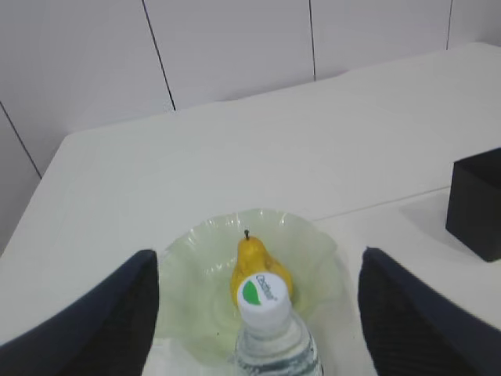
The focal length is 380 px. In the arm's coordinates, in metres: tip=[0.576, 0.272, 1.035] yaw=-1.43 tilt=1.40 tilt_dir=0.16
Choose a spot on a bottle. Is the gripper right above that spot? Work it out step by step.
Bottle: at (275, 345)
Spot straight below the gripper: below the image
Gap right in the image: about -0.003 m
Gap up in the image: about 0.067 m
Image right, in the arm's axes = (cos(yaw), sin(yaw)) = (cos(-1.43), sin(-1.43)) = (0.140, -0.990)
Image up, in the arm's axes = (-sin(yaw), cos(yaw)) = (0.990, 0.140)
Move = gap right * image right + gap up * image up = -0.003 * (0.140, -0.990) + 0.067 * (0.990, 0.140) = (0.066, 0.012) m
Goal = tip + move = (0.576, 0.272) + (0.066, 0.012) = (0.642, 0.284) m
Distance to move = sqrt(0.066^2 + 0.012^2) = 0.067 m
Lined up (within 0.02 m)? 0.067 >= 0.02, so no
